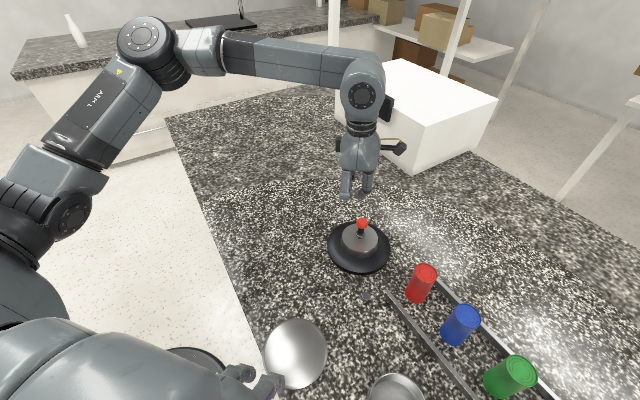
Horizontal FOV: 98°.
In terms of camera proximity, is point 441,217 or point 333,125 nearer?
point 441,217

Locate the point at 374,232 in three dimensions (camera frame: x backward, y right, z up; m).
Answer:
(-0.826, 0.162, -0.097)

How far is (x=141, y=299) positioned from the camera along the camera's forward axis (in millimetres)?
1698

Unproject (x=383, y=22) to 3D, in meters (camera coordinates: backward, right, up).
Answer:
(-3.045, 0.695, 1.943)

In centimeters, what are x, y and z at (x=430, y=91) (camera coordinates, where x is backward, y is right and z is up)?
(-113.5, 45.1, 44.3)

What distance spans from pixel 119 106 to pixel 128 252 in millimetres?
1813

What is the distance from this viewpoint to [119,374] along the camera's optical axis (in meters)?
0.132

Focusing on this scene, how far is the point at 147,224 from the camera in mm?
2124

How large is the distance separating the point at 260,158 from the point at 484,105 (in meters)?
0.904

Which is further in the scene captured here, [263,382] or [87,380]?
[263,382]

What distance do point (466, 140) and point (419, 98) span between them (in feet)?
0.888

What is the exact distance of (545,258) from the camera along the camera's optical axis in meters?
0.824

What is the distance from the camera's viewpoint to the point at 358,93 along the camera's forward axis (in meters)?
0.472

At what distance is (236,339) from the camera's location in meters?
1.533

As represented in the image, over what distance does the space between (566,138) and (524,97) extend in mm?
996

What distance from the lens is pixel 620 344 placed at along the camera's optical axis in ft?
2.148

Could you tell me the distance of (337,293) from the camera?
747 millimetres

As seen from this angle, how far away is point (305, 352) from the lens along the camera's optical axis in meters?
0.633

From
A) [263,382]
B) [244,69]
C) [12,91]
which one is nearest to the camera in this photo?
[263,382]

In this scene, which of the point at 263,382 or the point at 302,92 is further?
the point at 302,92

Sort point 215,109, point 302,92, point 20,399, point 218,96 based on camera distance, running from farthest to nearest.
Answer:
point 218,96 > point 302,92 > point 215,109 > point 20,399

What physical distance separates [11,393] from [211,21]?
10.855 feet

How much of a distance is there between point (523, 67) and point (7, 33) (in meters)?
6.477
